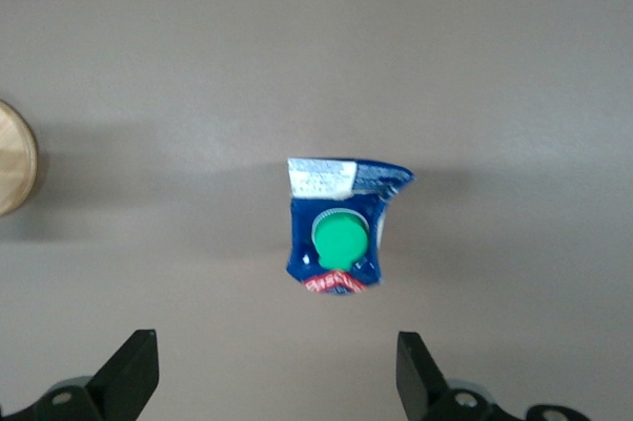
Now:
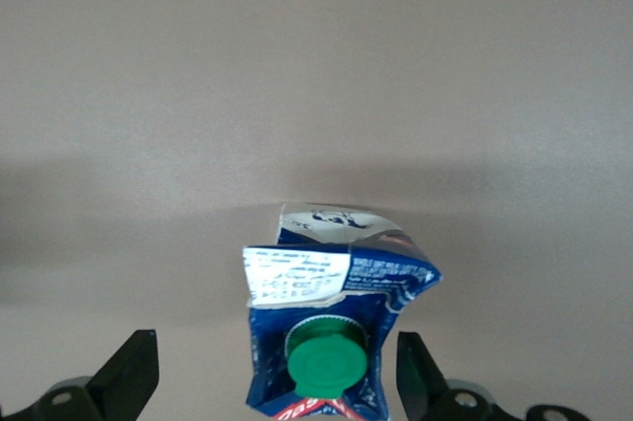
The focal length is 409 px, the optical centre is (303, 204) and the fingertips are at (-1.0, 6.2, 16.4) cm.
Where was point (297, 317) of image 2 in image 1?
[321, 208]
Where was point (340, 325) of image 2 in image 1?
[349, 215]
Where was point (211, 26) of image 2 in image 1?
[250, 16]
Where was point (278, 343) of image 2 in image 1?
[308, 225]
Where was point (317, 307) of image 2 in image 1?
[335, 200]
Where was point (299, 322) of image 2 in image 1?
[322, 212]
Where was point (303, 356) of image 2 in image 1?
[325, 235]
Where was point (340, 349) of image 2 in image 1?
[349, 230]
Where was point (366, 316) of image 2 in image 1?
[367, 210]
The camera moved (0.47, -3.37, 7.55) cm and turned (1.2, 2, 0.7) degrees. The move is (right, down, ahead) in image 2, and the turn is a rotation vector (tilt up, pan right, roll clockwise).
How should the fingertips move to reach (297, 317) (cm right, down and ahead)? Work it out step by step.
In image 1: (321, 208)
Lens distortion: small
Without the rotation = (321, 208) rotated by (-1.2, -2, -0.7) degrees = (307, 216)
Shift in y = 216 - 317 = -101 px
Pixels from centre = 216 - 204 = 12 px
Depth = (focal length × move down - pixels from centre × move ahead) / shift = (409 × (-3.37) - 12 × 7.55) / (-101) = (-1378.33 - 90.6) / (-101) = -1468.93 / (-101) = 14.5 cm
Right of the camera = (x - centre x) × depth / focal length = (297 - 303) × 14.5 / 409 = -0.2 cm
Down from the camera = (y - centre y) × depth / focal length = (317 - 204) × 14.5 / 409 = 4.0 cm
From the fingertips = (right, down, depth) - fingertips = (-0.2, 4.0, 14.5) - (-1.0, 6.2, 16.4) = (0.8, -2.2, -1.9) cm
Would closing now pinch that exact spot? no
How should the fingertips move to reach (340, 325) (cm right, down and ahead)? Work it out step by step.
In image 1: (349, 215)
Lens distortion: small
Without the rotation = (349, 215) rotated by (-1.2, -2, -0.7) degrees = (335, 223)
Shift in y = 223 - 325 = -102 px
Pixels from centre = 223 - 204 = 19 px
Depth = (focal length × move down - pixels from centre × move ahead) / shift = (409 × (-3.37) - 19 × 7.55) / (-102) = (-1378.33 - 143.45) / (-102) = -1521.78 / (-102) = 14.9 cm
Right of the camera = (x - centre x) × depth / focal length = (340 - 303) × 14.9 / 409 = 1.3 cm
Down from the camera = (y - centre y) × depth / focal length = (325 - 204) × 14.9 / 409 = 4.4 cm
From the fingertips = (right, down, depth) - fingertips = (1.3, 4.4, 14.9) - (-1.0, 6.2, 16.4) = (2.3, -1.8, -1.5) cm
Would closing now pinch that exact spot? no
